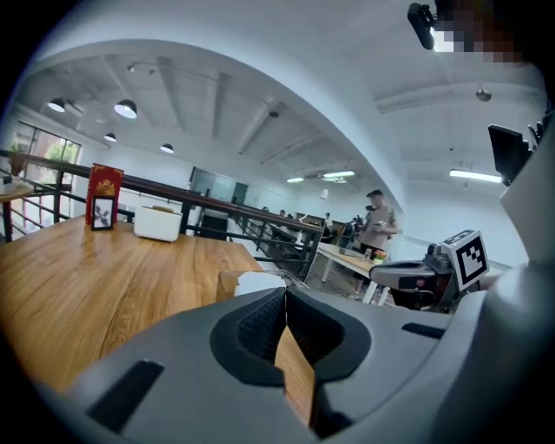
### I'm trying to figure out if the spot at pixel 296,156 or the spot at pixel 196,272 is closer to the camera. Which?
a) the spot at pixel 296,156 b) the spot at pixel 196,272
b) the spot at pixel 196,272

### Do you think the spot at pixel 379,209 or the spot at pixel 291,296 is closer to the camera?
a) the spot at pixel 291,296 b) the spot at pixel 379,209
a) the spot at pixel 291,296

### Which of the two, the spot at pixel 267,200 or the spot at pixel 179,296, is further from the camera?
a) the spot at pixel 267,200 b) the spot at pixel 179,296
a) the spot at pixel 267,200

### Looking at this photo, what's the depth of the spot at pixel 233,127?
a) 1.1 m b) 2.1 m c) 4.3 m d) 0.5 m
c) 4.3 m

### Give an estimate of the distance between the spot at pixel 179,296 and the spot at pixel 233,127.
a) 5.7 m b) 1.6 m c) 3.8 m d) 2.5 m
a) 5.7 m

